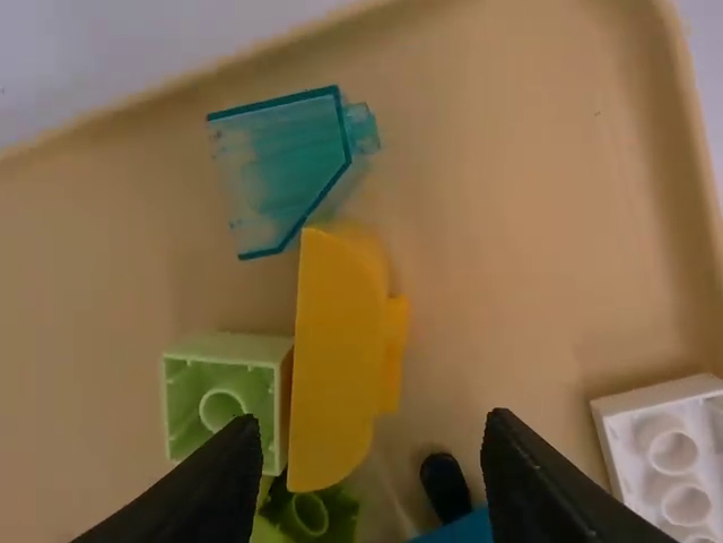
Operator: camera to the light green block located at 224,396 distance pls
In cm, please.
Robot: Looks like 11.9 centimetres.
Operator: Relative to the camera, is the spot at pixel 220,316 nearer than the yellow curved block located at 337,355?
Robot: No
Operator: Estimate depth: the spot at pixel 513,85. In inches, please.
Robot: Approximately 4.4 inches.
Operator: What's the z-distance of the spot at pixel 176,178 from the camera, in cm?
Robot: Its depth is about 13.0 centimetres.
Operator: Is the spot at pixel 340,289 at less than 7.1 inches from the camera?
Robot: Yes
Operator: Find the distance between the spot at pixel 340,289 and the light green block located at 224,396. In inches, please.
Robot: Somewhere around 1.9 inches.
